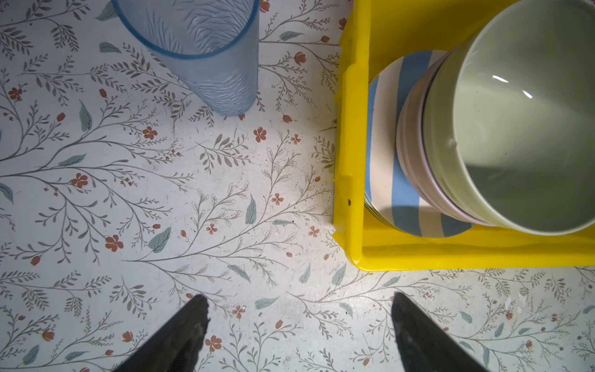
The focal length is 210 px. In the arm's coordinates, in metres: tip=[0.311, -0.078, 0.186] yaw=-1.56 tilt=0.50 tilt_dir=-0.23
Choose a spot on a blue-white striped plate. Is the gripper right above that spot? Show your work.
Blue-white striped plate: pixel (393, 202)
Going straight down, the gripper lands at: (278, 231)
Gap right in the image: about 0.130 m
Gap up in the image: about 0.036 m
Image right, in the arm's axes = (cos(yaw), sin(yaw)) = (cos(-1.56), sin(-1.56)) = (0.011, -1.000)
Image up, in the arm's axes = (-sin(yaw), cos(yaw)) = (1.000, 0.011)
Move = gap right * image right + gap up * image up = 0.130 * (0.011, -1.000) + 0.036 * (1.000, 0.011) = (0.037, -0.130) m
New position = tip + move = (0.311, -0.078) + (0.037, -0.130) = (0.348, -0.208) m
Length of the move = sqrt(0.037^2 + (-0.130)^2) = 0.135 m
Lined up (within 0.02 m)? 0.135 >= 0.02, so no
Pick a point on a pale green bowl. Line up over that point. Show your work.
Pale green bowl: pixel (509, 111)
Going straight down, the gripper lands at: (278, 231)
Gap right in the image: about 0.222 m
Gap up in the image: about 0.121 m
Image right, in the arm's axes = (cos(yaw), sin(yaw)) = (cos(-1.56), sin(-1.56)) = (0.011, -1.000)
Image up, in the arm's axes = (-sin(yaw), cos(yaw)) = (1.000, 0.011)
Move = gap right * image right + gap up * image up = 0.222 * (0.011, -1.000) + 0.121 * (1.000, 0.011) = (0.123, -0.221) m
New position = tip + move = (0.311, -0.078) + (0.123, -0.221) = (0.434, -0.299) m
Length of the move = sqrt(0.123^2 + (-0.221)^2) = 0.253 m
Lined up before the move (within 0.02 m)? 0.253 >= 0.02, so no
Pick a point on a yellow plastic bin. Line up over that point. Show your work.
Yellow plastic bin: pixel (391, 28)
Going straight down, the gripper lands at: (278, 231)
Gap right in the image: about 0.123 m
Gap up in the image: about 0.216 m
Image right, in the arm's axes = (cos(yaw), sin(yaw)) = (cos(-1.56), sin(-1.56)) = (0.011, -1.000)
Image up, in the arm's axes = (-sin(yaw), cos(yaw)) = (1.000, 0.011)
Move = gap right * image right + gap up * image up = 0.123 * (0.011, -1.000) + 0.216 * (1.000, 0.011) = (0.217, -0.121) m
New position = tip + move = (0.311, -0.078) + (0.217, -0.121) = (0.528, -0.199) m
Length of the move = sqrt(0.217^2 + (-0.121)^2) = 0.248 m
Lined up before the move (within 0.02 m)? 0.248 >= 0.02, so no
